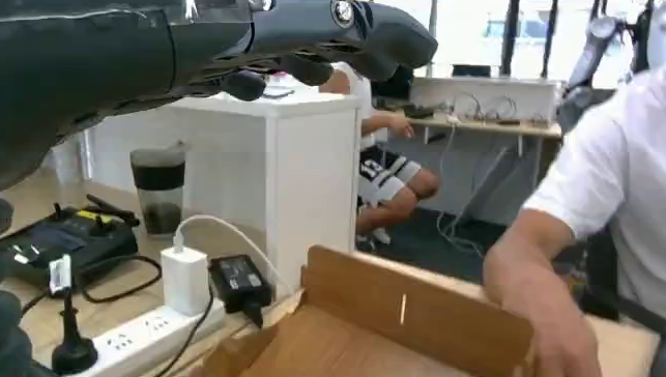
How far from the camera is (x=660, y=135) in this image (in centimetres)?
59.3

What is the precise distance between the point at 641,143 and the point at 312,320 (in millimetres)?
510

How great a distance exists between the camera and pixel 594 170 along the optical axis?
0.61 m

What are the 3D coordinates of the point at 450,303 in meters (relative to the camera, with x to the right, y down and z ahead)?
(0.092, 0.091, 0.353)

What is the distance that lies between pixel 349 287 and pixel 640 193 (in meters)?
0.47

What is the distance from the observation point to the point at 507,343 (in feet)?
1.12

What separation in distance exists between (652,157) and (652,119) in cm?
5.2

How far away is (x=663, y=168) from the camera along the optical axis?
1.928ft

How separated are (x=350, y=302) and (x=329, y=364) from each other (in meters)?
0.06

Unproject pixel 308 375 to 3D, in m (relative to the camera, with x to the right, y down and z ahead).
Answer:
(-0.020, 0.148, 0.350)

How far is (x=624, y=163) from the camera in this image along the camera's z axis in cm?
61.7

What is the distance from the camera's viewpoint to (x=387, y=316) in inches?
15.01

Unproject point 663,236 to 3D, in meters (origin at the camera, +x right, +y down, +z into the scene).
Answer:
(0.450, 0.066, 0.611)

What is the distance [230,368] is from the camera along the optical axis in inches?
13.49

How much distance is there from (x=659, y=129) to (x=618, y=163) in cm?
6.2

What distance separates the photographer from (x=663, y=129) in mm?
591

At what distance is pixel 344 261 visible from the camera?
0.39 meters
